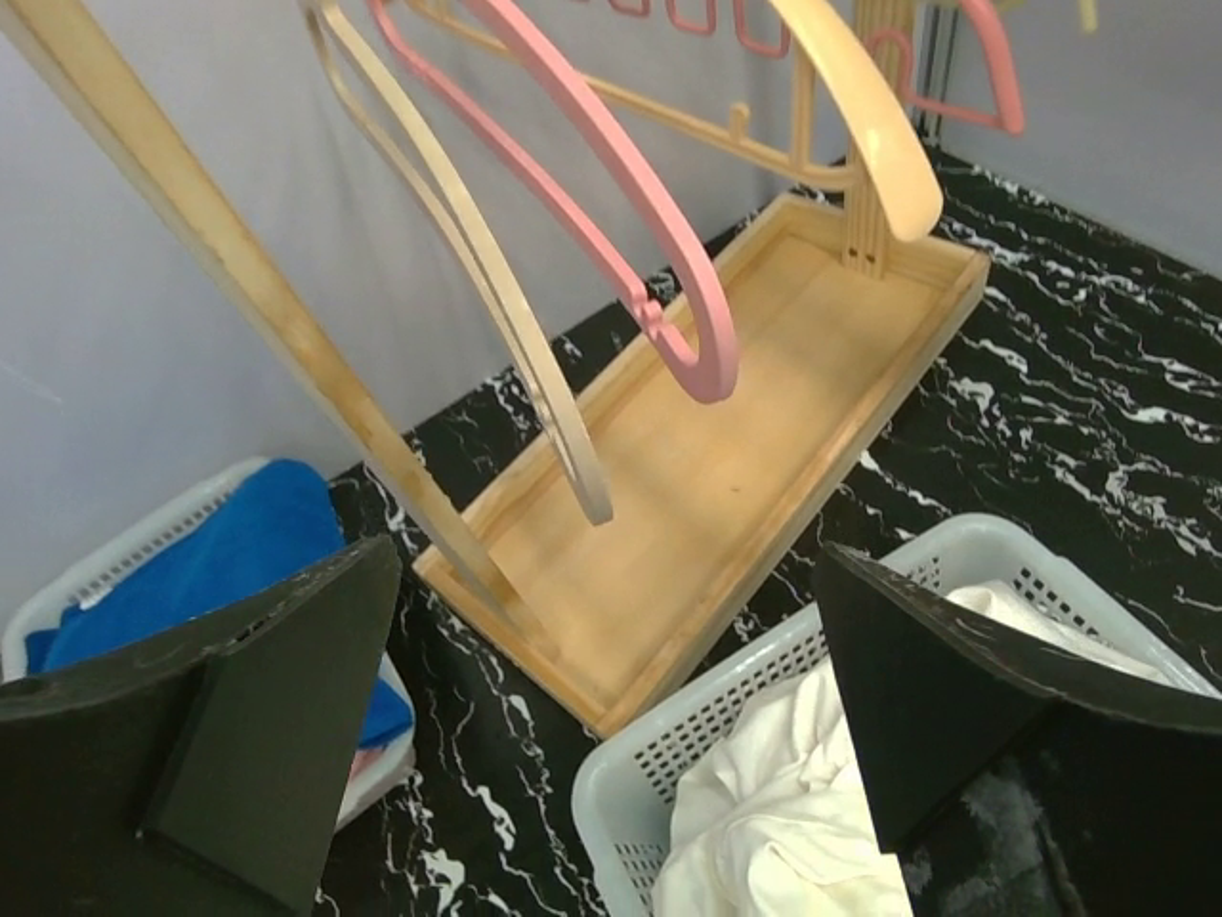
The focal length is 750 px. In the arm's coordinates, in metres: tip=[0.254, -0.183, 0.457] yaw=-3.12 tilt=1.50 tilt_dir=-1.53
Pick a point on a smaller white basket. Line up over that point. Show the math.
Smaller white basket: pixel (631, 774)
Going straight down, the gripper lands at: (721, 829)
Error right in the picture ≈ -0.061 m
Error up in the picture ≈ 0.048 m
Picture right, in the arm's axes = (cos(yaw), sin(yaw)) = (cos(-3.12), sin(-3.12)) = (-1.000, -0.022)
Picture up, in the arm's axes = (-sin(yaw), cos(yaw)) = (0.022, -1.000)
Move = error right × picture right + error up × picture up = -0.061 × (-1.000, -0.022) + 0.048 × (0.022, -1.000) = (0.062, -0.047) m
New position = tip + move = (0.254, -0.183) + (0.062, -0.047) = (0.316, -0.230) m
Length of the move = √(0.062² + (-0.047)²) = 0.078 m
Already lined up (within 0.02 m)? 0.078 ≥ 0.02, so no
